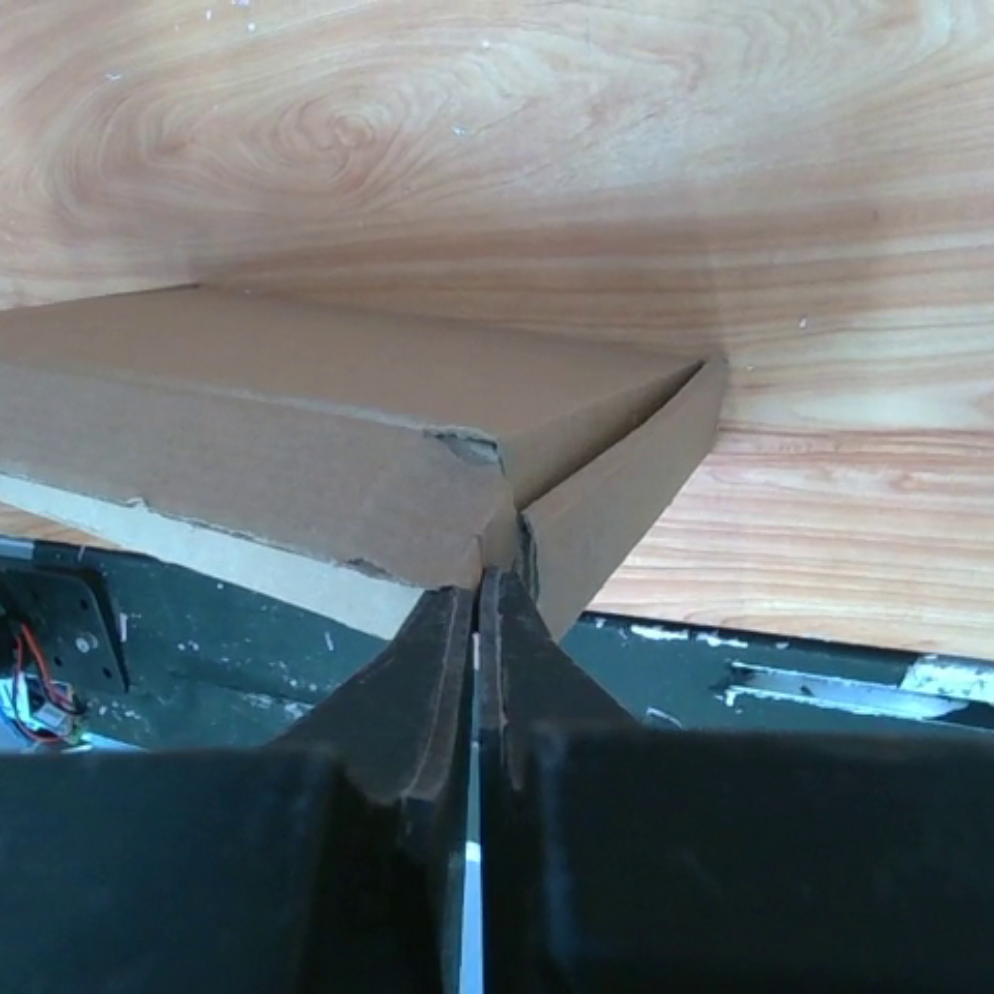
the cardboard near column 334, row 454 horizontal side vs hand	Left.
depth of the cardboard	17 cm.
